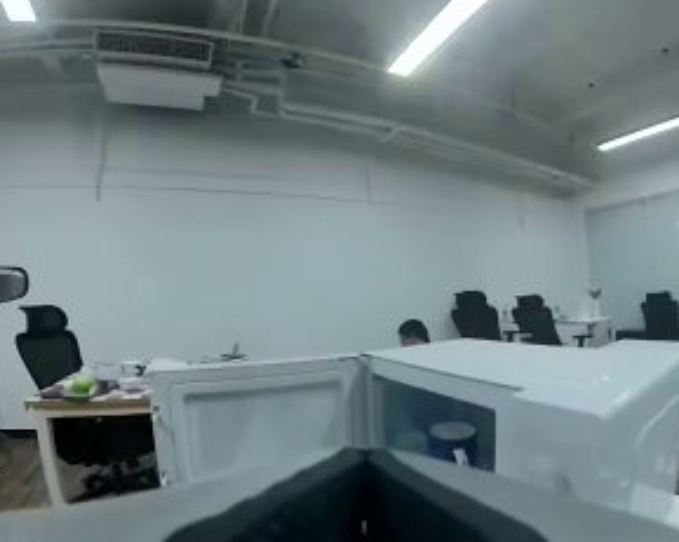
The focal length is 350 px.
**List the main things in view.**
Open microwave, office chairs, desks, a person's head, ceiling lights, air conditioning unit, pipes

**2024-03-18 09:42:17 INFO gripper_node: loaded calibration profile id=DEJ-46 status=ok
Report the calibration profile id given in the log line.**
The calibration profile id is DEJ-46.

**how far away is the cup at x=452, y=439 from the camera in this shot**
1.6 ft

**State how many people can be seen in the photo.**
One

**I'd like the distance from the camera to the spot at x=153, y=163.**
10.2 ft

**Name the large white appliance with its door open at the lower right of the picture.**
A microwave

